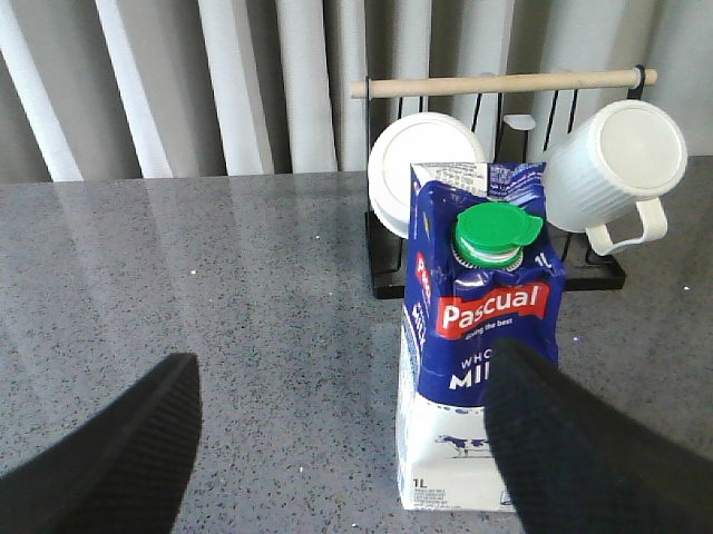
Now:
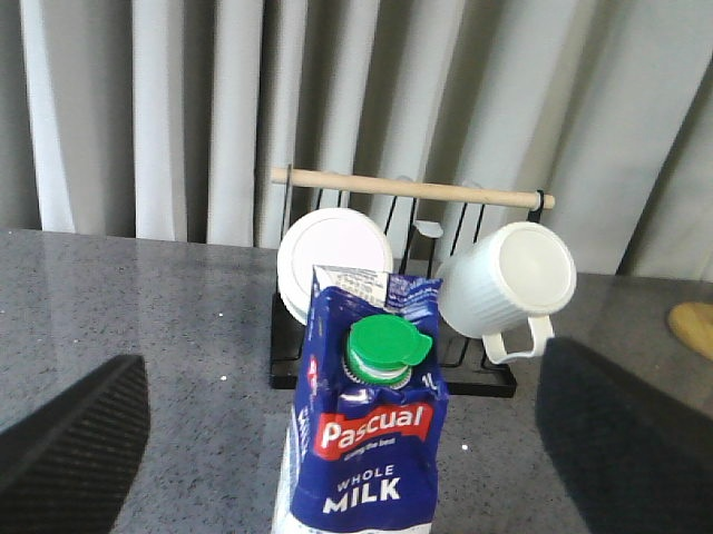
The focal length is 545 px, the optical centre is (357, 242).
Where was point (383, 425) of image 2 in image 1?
[500, 306]
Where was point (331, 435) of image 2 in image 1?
[451, 316]
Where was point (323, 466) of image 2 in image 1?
[446, 346]
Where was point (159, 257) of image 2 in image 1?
[253, 191]
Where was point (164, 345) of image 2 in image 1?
[271, 269]
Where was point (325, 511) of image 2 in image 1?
[452, 387]
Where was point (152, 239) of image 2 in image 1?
[242, 175]
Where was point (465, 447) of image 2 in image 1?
[575, 339]
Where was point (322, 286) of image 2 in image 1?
[422, 182]
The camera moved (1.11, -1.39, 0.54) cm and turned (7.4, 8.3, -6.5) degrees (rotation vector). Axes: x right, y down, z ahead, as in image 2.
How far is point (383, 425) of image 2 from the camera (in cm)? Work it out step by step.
Match in image 1: (500, 306)
Lens distortion: small
Corrected for the turn = (500, 306) rotated by (-7.4, -8.3, 6.5) degrees = (409, 388)
Parallax in y = 388 − 425 = -37 px
Pixels from centre = 388 − 242 = 146 px
Depth = (focal length × move down − pixels from centre × move ahead) ÷ parallax = (545 × (-1.39) − 146 × 0.54) ÷ (-37) = (-757.55 − 78.84) ÷ (-37) = -836.39 ÷ (-37) = 22.6 cm
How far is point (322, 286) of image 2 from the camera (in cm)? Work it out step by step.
Match in image 1: (422, 182)
Lens distortion: small
Corrected for the turn = (422, 182) rotated by (-7.4, -8.3, 6.5) degrees = (345, 256)
Parallax in y = 256 − 286 = -30 px
Pixels from centre = 256 − 242 = 14 px
Depth = (focal length × move down − pixels from centre × move ahead) ÷ parallax = (545 × (-1.39) − 14 × 0.54) ÷ (-30) = (-757.55 − 7.56) ÷ (-30) = -765.11 ÷ (-30) = 25.5 cm
